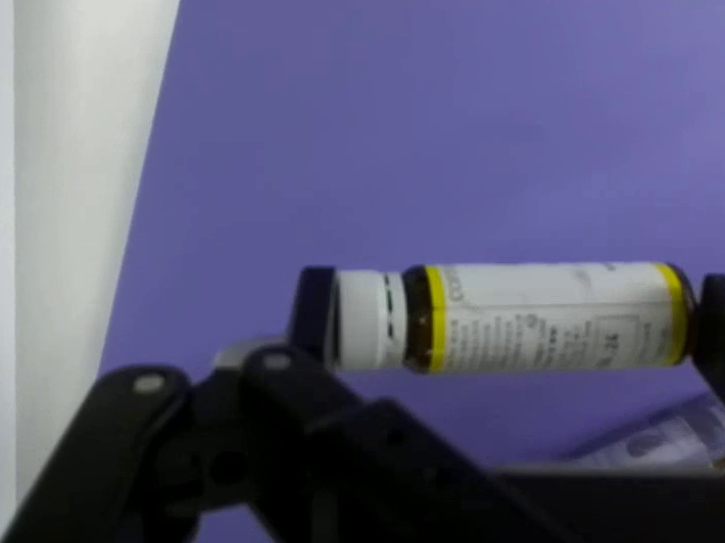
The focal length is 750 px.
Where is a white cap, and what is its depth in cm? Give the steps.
Pixel: (372, 294)
Edge pixels: (370, 368), (373, 271)
Apparent size = √((373 - 370)² + (368 - 271)²) = 97 px
Physical size ≈ 2.1 cm
Depth = focal length × physical size / apparent size = 750 × 2.1 / 97 = 16.2 cm
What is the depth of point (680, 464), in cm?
23.8
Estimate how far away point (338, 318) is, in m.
0.160
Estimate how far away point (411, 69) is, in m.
0.247
